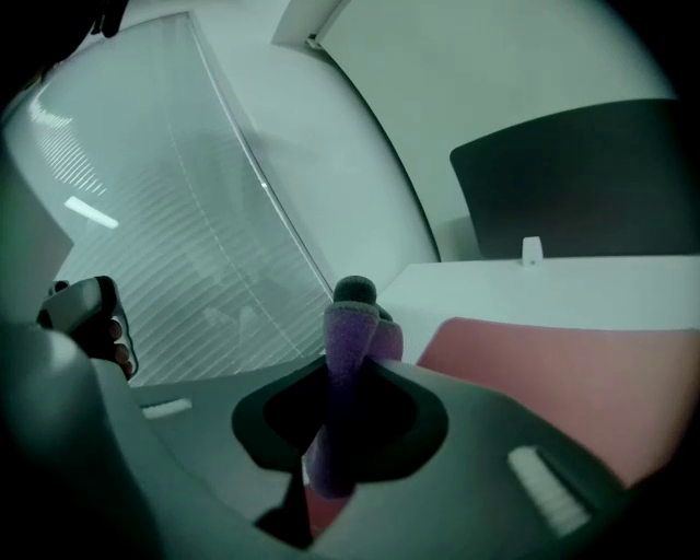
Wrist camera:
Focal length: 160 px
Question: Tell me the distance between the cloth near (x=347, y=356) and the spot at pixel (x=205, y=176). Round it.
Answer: About 45 centimeters apart.

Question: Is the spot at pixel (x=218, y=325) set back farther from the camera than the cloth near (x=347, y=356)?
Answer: yes

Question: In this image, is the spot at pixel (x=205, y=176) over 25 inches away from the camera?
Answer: no

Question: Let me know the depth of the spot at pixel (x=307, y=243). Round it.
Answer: Close to 37 centimeters.

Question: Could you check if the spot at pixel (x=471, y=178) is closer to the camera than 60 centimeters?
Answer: yes

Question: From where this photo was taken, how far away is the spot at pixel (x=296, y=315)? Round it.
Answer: 39 centimeters.

